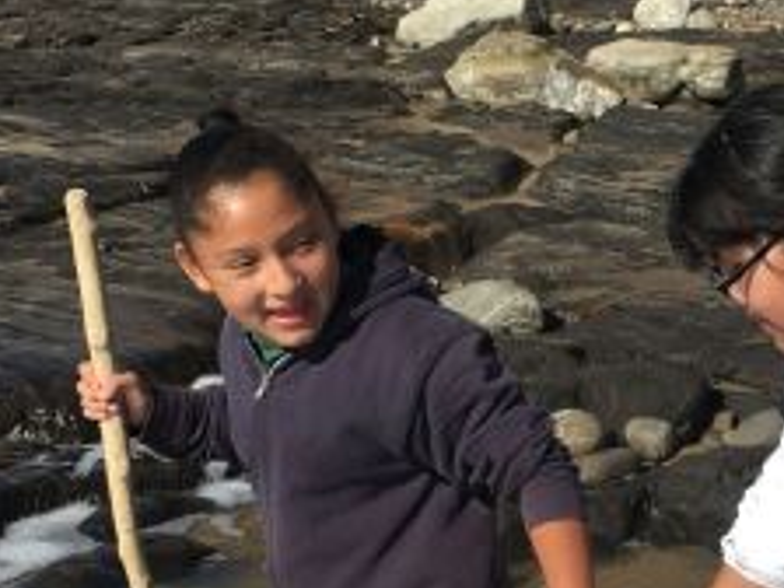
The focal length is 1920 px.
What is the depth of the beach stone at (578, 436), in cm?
605.1
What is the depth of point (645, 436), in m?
6.00
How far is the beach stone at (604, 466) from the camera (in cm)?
583.6
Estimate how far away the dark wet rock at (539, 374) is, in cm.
651.2
